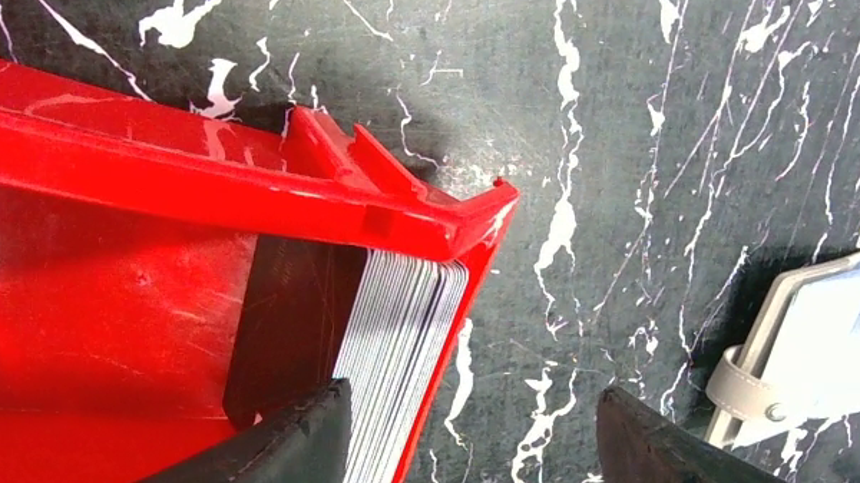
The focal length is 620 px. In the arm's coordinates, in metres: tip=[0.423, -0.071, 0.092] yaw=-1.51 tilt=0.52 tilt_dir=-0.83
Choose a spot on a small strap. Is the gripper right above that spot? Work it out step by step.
Small strap: at (743, 393)
Where the gripper would land: (442, 351)
Error right in the image: about 0.151 m
Error up in the image: about -0.081 m
Image right, in the arm's axes = (cos(yaw), sin(yaw)) = (cos(-1.51), sin(-1.51)) = (0.061, -0.998)
Image up, in the arm's axes = (-sin(yaw), cos(yaw)) = (0.998, 0.061)
Move = error right * image right + error up * image up = 0.151 * (0.061, -0.998) + (-0.081) * (0.998, 0.061) = (-0.072, -0.156) m
Goal = tip + move = (0.423, -0.071) + (-0.072, -0.156) = (0.351, -0.227) m
Length of the move = sqrt((-0.072)^2 + (-0.156)^2) = 0.172 m
Lined up (within 0.02 m)? 0.172 >= 0.02, so no
